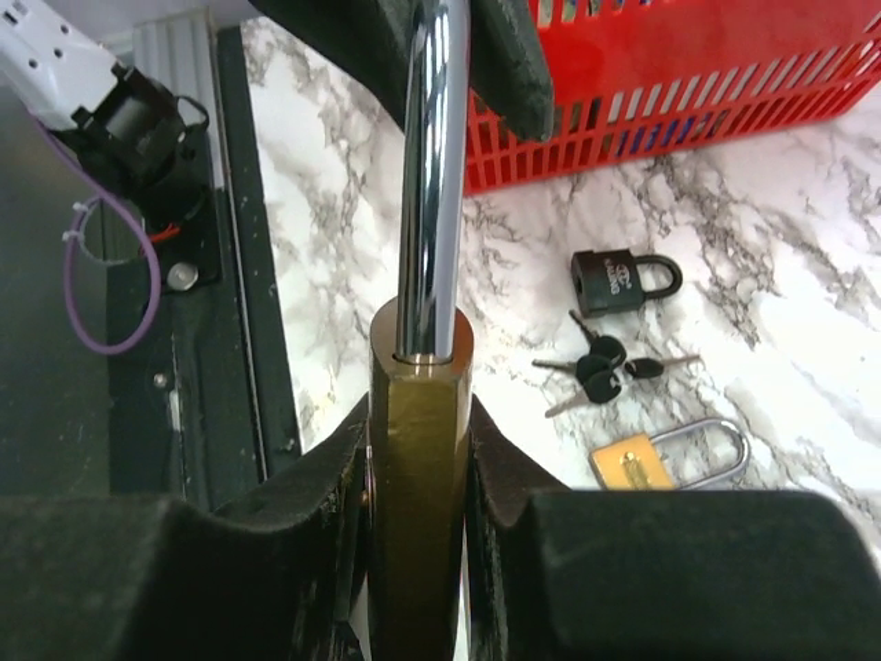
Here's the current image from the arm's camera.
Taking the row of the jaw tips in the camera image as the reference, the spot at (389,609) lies below it.
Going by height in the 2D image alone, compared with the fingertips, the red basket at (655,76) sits higher.
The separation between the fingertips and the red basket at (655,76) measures 36.5 centimetres.
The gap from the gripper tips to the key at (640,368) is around 32.0 centimetres.
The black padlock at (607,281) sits 44.2 centimetres from the camera.
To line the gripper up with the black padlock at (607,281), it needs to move 14.2 centimetres to the right.
